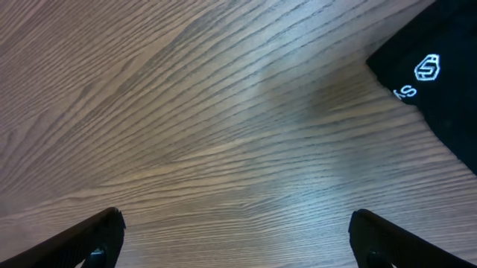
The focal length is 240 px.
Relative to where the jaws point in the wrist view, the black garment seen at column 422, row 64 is 2 inches up.
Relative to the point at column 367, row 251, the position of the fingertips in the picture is higher.
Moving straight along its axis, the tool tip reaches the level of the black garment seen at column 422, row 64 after 4 inches.
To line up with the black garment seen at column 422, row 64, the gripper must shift right.
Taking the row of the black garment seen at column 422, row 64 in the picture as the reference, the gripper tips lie below it.
